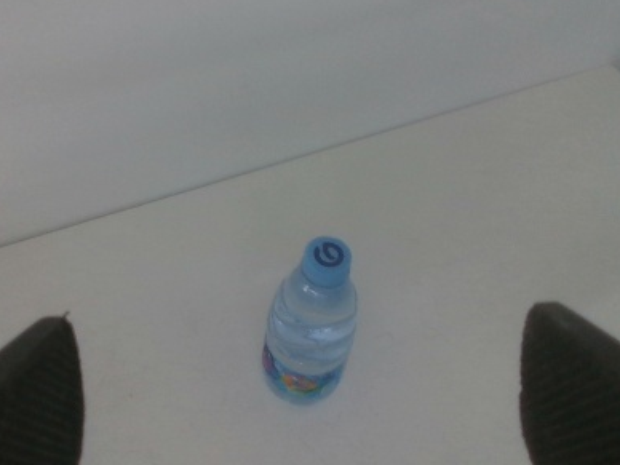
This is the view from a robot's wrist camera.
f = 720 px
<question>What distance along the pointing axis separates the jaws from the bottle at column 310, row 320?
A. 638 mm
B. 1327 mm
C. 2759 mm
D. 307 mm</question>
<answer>D</answer>
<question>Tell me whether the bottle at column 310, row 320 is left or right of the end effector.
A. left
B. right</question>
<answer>B</answer>
